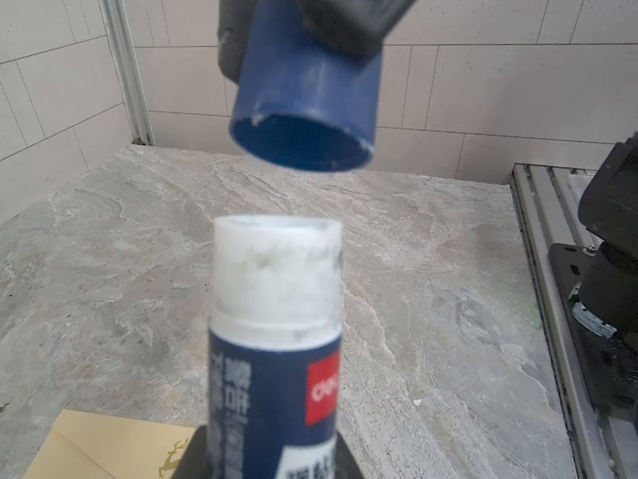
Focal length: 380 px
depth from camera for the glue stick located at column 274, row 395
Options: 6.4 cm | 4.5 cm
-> 6.4 cm
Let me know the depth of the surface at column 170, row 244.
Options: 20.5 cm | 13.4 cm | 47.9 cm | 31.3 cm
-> 47.9 cm
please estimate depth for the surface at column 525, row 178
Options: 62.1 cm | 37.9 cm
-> 62.1 cm
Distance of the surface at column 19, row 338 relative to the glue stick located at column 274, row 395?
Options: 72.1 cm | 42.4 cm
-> 42.4 cm
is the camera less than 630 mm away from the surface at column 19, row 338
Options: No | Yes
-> Yes
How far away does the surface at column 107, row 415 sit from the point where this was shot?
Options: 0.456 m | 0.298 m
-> 0.298 m
